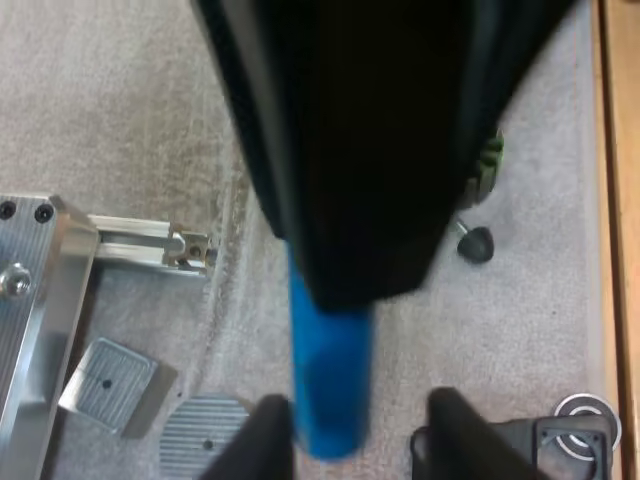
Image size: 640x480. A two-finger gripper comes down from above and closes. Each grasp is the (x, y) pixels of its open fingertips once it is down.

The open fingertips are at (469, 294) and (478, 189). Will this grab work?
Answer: No

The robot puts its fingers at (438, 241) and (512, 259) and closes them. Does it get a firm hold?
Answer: Yes

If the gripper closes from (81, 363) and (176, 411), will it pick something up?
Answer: No

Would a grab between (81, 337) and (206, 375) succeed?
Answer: No

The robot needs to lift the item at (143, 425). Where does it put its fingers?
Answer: [[109, 438], [163, 346]]

